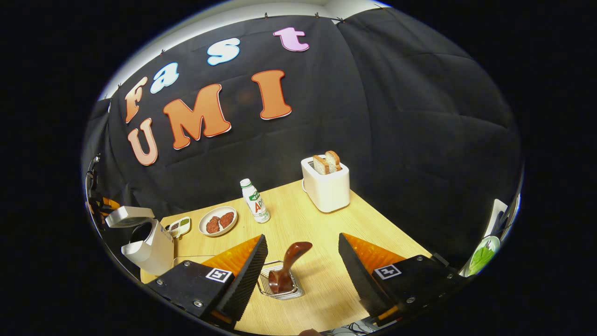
**Question:** depth of the table at <322, 224>
Tell me briefly.
**Answer:** 461 mm from the camera.

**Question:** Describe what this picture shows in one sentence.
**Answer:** A fisheye view shows a gripper's two black and orange jaws over a light wooden table with a white toaster, a bottle and a plate of food, in front of a black curtain with colourful letters on it.

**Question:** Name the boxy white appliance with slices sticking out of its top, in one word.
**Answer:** Toaster

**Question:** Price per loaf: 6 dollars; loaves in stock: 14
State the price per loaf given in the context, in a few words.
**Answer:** 6 dollars

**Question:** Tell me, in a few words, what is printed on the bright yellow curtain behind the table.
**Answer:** The curtain is black, not yellow.

